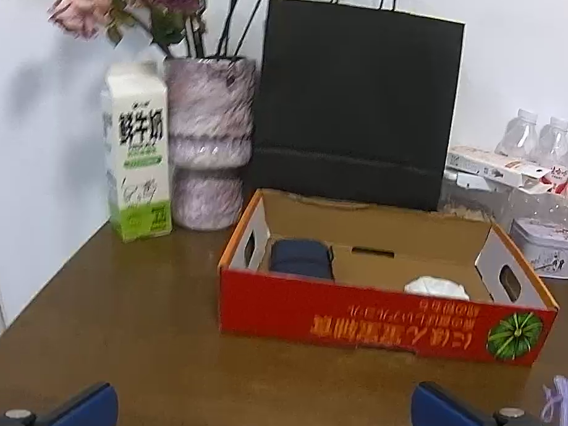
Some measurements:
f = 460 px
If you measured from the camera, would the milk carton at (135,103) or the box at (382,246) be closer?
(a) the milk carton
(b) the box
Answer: a
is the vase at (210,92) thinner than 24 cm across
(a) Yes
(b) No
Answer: a
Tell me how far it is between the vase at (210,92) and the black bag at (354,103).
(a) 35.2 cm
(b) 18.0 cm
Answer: b
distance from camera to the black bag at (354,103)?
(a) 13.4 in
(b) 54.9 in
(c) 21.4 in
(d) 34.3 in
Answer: c
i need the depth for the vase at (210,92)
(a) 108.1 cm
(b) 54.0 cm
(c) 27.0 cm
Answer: b
